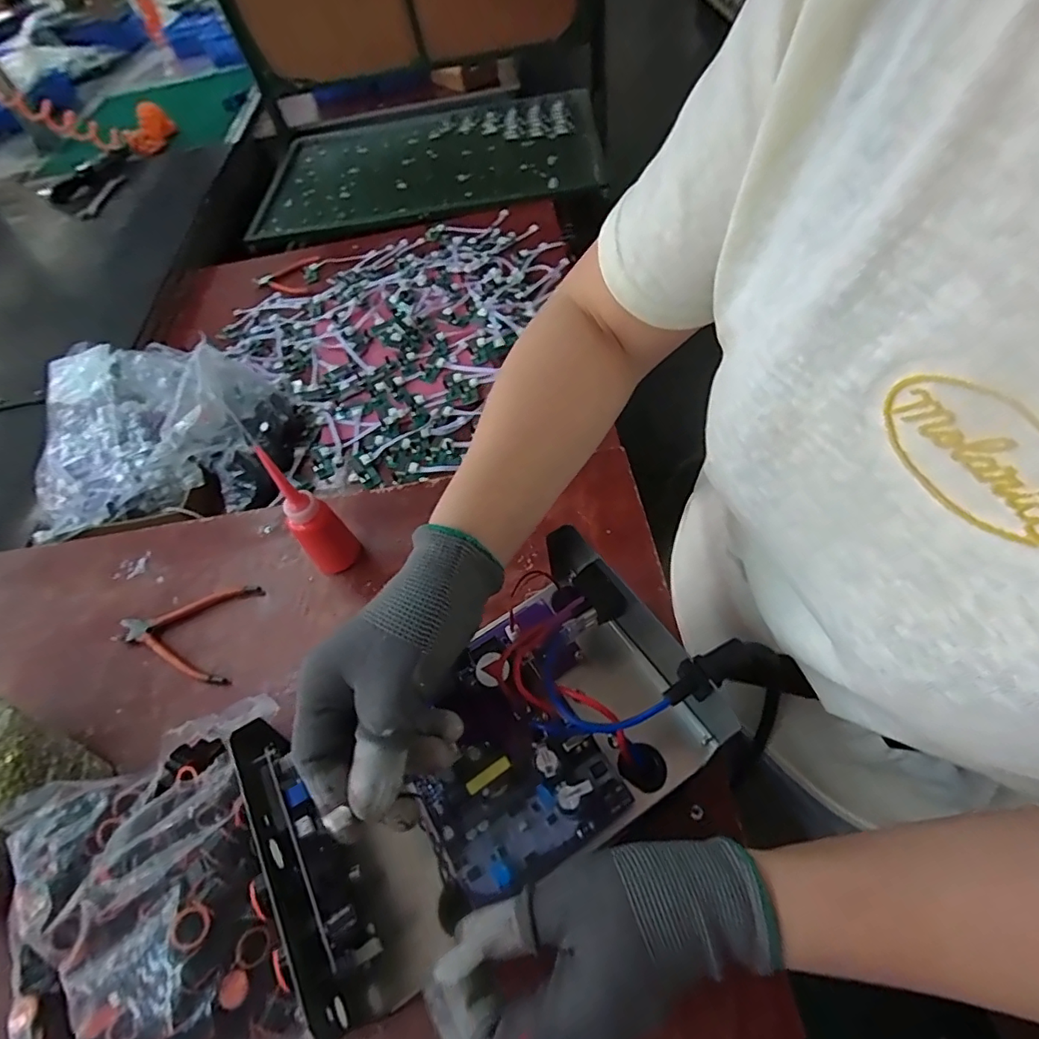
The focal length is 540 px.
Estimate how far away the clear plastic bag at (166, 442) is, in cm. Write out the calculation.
Edge pixels: (35, 473), (300, 428)
Actual size across the view ≈ 39.2 cm
Size in the image = √((300 - 35)² + (473 - 428)²) = 269 px
Depth = focal length · actual size / size in the image = 540 · 39.2 / 269 = 78.7 cm
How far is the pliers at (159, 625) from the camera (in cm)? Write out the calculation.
Edge pixels: (119, 639), (264, 593)
Actual size across the view ≈ 15.7 cm
Size in the image = √((264 - 119)² + (639 - 593)²) = 152 px
Depth = focal length · actual size / size in the image = 540 · 15.7 / 152 = 55.8 cm
